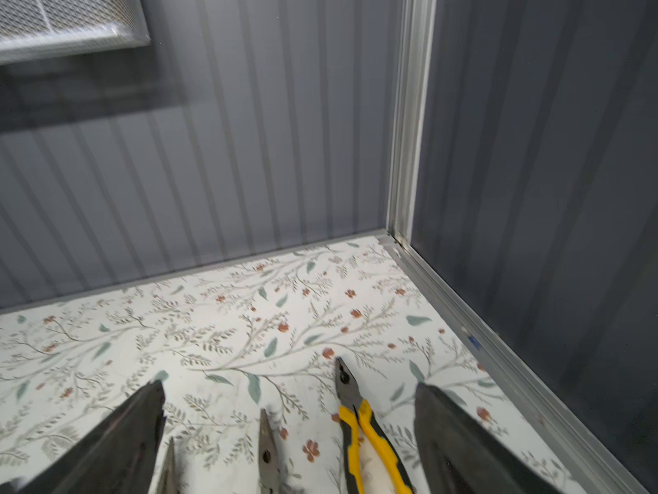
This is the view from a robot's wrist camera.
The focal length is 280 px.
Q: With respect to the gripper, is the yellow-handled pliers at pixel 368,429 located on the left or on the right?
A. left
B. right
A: B.
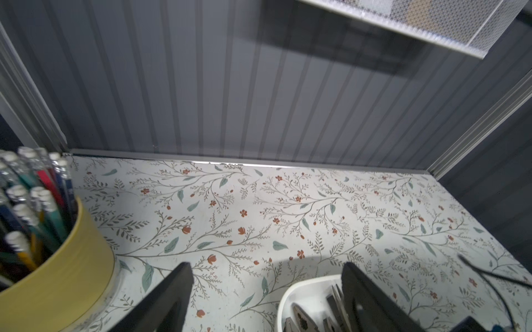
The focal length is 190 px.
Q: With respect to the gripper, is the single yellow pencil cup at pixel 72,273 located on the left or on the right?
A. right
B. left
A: B.
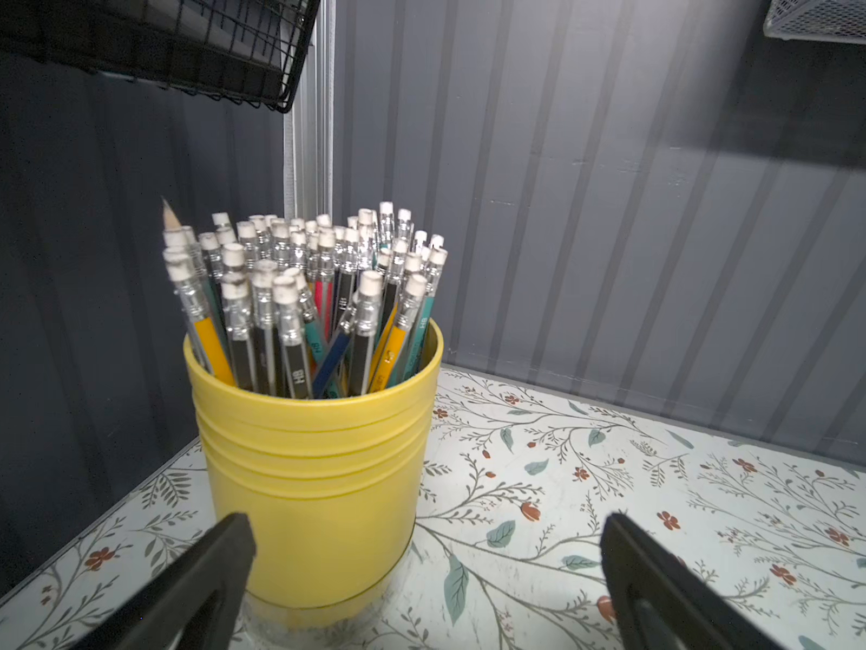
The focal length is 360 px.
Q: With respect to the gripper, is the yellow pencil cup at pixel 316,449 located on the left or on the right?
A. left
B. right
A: A.
